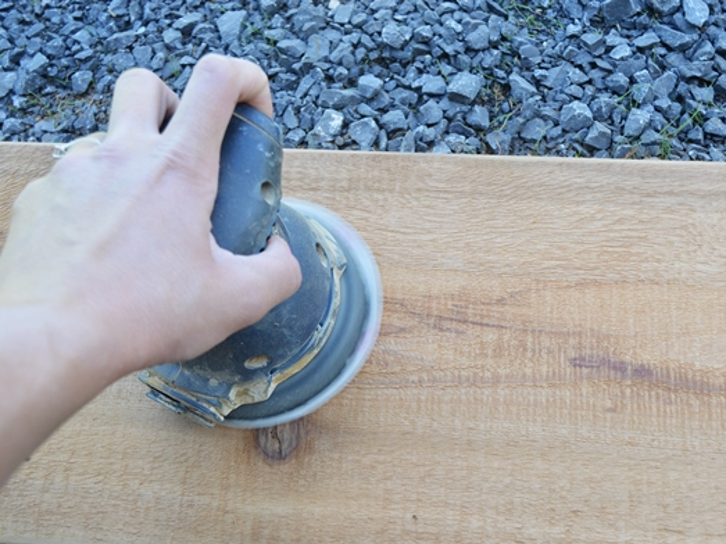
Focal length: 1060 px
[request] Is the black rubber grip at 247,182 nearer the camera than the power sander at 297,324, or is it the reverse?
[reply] the black rubber grip
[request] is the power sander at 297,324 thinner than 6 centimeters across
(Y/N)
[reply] N
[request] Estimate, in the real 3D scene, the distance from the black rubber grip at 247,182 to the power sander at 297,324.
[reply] around 4 inches
